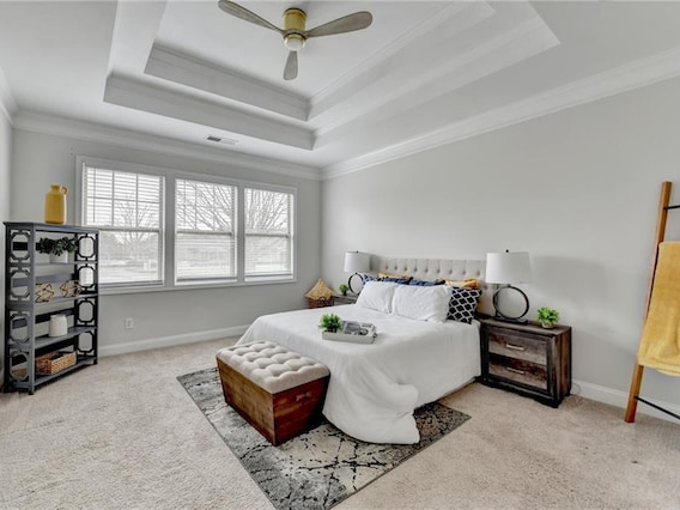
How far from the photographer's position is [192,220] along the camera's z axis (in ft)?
15.0

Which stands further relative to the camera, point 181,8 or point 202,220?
point 202,220

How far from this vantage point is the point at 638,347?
268 cm

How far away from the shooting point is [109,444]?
7.06 ft

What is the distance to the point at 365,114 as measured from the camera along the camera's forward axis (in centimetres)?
390

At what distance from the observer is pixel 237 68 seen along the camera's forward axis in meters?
3.34

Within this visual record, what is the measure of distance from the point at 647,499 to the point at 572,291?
1.68 meters

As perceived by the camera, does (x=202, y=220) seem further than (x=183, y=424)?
Yes

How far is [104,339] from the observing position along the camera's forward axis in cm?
389

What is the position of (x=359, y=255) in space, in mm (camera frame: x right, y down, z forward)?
(274, 8, 4826)

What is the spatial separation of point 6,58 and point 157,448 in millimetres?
3054

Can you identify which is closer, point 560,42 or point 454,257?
point 560,42

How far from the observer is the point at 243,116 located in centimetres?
401

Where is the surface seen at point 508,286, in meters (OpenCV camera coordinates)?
(1.70, 0.32, 3.49)

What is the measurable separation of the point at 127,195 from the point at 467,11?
4040 mm

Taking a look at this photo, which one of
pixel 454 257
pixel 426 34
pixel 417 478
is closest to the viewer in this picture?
pixel 417 478

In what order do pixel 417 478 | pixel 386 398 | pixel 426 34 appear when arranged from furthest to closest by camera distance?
1. pixel 426 34
2. pixel 386 398
3. pixel 417 478

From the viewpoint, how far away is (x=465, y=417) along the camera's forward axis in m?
2.62

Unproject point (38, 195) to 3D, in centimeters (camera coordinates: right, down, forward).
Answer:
(-325, -64, 351)

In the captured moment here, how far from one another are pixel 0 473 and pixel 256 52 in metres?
3.51

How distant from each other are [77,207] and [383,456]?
406cm

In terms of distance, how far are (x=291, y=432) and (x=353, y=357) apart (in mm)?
646

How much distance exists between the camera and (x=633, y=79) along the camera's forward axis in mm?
2762
